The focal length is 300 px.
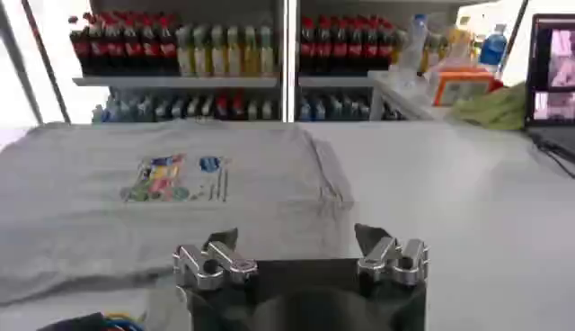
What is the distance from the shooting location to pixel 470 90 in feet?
2.623

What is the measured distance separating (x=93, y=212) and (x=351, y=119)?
1.247 m

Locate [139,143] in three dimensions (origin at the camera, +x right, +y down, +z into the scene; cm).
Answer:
(-28.9, -5.2, 56.4)

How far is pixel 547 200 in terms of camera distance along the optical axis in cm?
43.4

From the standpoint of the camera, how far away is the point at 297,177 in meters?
0.470

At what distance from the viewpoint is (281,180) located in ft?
1.519

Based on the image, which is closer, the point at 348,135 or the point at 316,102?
the point at 348,135

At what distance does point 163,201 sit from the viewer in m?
0.407

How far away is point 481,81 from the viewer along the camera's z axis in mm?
788

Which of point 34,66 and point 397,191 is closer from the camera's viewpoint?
point 397,191

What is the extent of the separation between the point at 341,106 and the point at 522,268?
3.898 ft

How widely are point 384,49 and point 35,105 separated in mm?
2161

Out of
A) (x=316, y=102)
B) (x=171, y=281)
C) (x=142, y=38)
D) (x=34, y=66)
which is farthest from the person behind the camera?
(x=34, y=66)

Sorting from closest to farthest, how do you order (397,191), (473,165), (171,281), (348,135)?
(171,281) → (397,191) → (473,165) → (348,135)

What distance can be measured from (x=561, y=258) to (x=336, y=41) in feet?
3.886

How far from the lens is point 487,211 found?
407 mm

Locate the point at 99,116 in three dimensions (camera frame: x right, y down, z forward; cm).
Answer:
(-90.2, -25.5, 138.5)

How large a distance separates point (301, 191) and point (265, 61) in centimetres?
102.2

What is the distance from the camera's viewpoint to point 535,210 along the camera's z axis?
413mm

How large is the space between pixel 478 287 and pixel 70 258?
1.390 ft

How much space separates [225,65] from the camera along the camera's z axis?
4.316 ft

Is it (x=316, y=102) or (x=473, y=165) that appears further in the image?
(x=316, y=102)

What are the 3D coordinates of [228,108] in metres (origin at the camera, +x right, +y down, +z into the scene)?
(-0.298, -0.297, 1.418)
